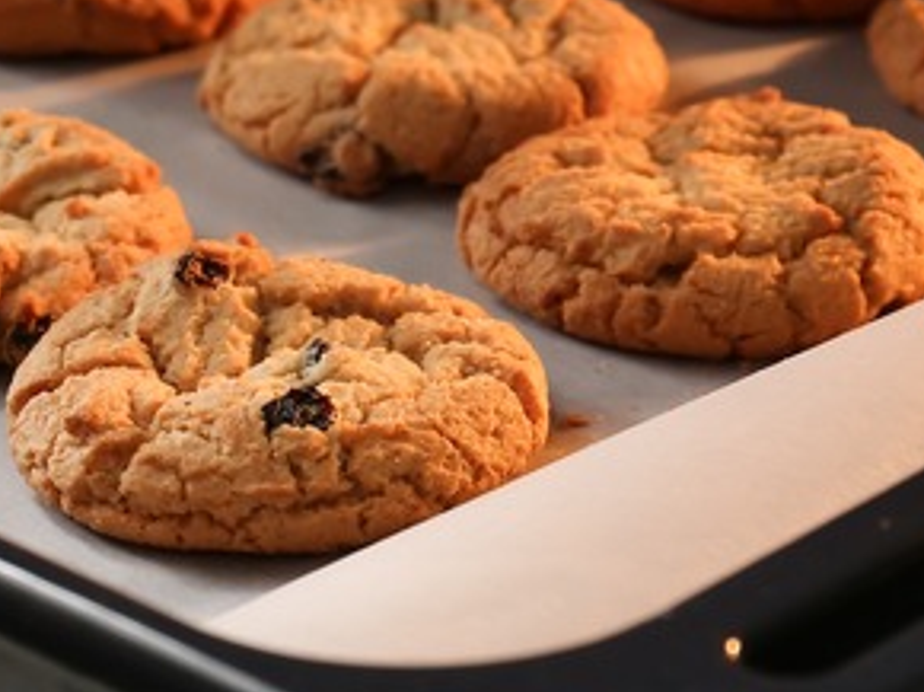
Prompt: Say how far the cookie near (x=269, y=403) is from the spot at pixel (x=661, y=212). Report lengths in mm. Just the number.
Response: 95

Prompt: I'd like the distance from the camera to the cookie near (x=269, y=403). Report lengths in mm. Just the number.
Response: 762

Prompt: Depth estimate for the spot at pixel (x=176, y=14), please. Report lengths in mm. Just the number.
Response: 927

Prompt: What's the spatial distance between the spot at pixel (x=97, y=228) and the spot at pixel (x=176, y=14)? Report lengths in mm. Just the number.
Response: 102

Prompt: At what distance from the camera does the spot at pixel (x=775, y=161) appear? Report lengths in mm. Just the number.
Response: 849

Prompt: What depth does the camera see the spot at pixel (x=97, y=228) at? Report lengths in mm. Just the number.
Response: 832

